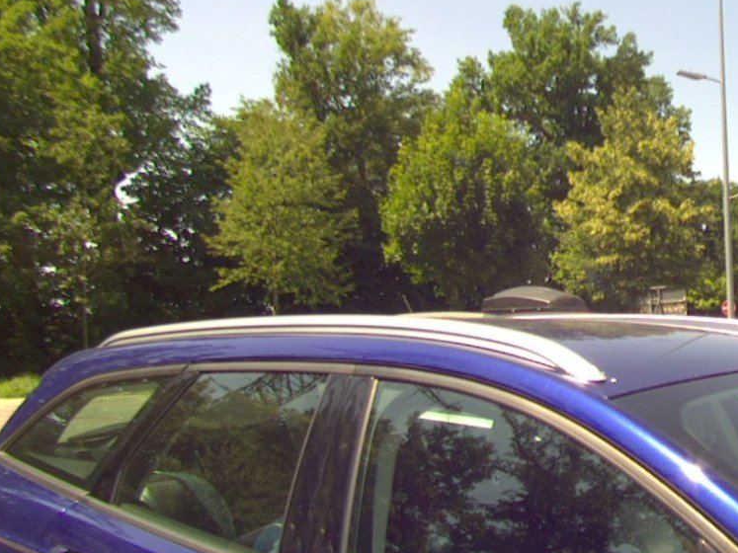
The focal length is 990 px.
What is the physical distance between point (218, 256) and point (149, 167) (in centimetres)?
462

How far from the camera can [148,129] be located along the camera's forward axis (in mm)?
42226

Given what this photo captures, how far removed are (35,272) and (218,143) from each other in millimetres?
13866

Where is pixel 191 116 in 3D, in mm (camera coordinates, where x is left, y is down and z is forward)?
(7354, -6752, 45800)

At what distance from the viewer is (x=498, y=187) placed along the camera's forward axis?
35.2 metres

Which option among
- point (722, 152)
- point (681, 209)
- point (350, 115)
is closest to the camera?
point (681, 209)

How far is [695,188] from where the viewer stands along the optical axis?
76.1 ft

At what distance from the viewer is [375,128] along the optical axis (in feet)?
170

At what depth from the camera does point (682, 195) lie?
23.5 m

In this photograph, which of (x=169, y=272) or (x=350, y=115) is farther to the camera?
(x=350, y=115)

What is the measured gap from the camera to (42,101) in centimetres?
3417

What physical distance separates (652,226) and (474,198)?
1212 centimetres

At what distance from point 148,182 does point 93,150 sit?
11900 mm

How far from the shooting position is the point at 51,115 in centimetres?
3409

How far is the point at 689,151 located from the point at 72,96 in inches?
795

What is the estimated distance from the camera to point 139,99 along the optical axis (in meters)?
39.0

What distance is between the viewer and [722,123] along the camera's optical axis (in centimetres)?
2599

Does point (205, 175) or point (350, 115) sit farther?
point (350, 115)

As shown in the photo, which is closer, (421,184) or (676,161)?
(676,161)

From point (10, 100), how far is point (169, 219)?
9.38 m

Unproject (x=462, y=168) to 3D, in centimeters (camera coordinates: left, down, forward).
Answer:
(-347, -376, 3558)

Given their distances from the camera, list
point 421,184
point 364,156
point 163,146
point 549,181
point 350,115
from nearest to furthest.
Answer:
1. point 421,184
2. point 163,146
3. point 350,115
4. point 364,156
5. point 549,181

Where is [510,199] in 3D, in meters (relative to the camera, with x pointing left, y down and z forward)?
(-5.07, -2.66, 34.79)
